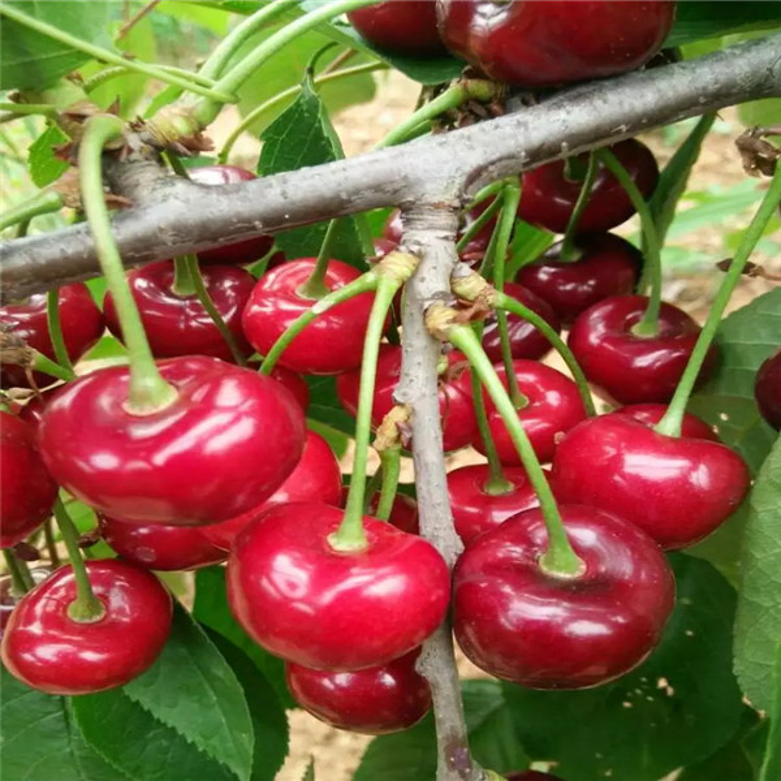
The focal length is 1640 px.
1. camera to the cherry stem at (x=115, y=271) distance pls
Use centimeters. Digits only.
16.1
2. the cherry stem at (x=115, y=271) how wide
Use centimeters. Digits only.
0.2
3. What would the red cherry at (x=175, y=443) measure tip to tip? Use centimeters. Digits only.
2.6
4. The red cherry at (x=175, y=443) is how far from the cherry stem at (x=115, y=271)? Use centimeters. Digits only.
1.8
